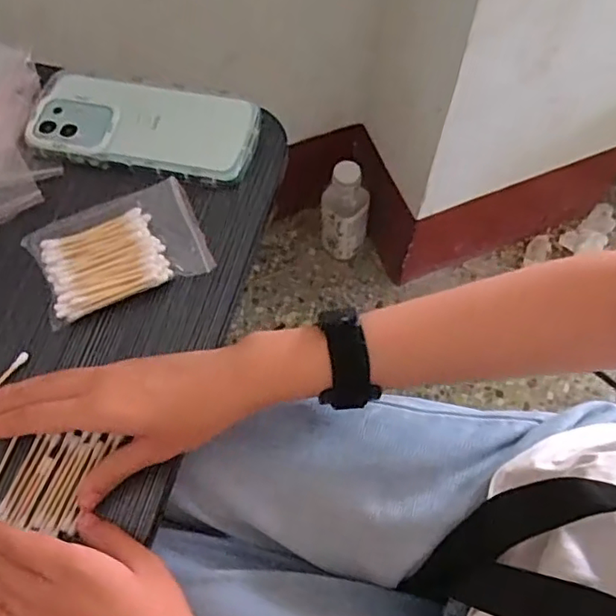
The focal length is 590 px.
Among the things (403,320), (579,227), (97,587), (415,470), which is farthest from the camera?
(579,227)

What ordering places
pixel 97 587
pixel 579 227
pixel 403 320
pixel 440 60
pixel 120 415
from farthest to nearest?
pixel 579 227
pixel 440 60
pixel 403 320
pixel 120 415
pixel 97 587

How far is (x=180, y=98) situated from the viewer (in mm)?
473

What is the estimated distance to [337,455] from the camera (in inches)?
15.09

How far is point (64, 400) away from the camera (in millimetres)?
318

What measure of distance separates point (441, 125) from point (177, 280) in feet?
1.351

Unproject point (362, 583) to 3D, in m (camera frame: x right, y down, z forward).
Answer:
(0.040, 0.201, 0.404)

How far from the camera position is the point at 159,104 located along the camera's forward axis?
0.470 meters

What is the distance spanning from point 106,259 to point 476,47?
41.9 centimetres

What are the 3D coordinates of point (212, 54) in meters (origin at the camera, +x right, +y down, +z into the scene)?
(-0.112, -0.290, 0.739)

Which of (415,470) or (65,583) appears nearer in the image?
(65,583)

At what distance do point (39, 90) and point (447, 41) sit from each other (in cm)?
38.5

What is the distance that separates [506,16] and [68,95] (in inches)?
15.48

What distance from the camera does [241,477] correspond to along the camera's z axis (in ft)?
1.227

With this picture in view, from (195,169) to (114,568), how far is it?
28.3 centimetres

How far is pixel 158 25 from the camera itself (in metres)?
0.695

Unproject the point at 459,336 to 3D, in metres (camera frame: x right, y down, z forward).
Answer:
(0.086, 0.018, 0.339)

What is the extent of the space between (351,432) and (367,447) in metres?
0.016

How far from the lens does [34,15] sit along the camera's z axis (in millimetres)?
616

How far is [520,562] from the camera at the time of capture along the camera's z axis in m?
0.327

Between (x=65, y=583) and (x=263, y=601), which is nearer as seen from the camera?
(x=65, y=583)

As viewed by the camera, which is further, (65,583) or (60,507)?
(60,507)

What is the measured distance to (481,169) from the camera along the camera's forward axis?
79.8 centimetres
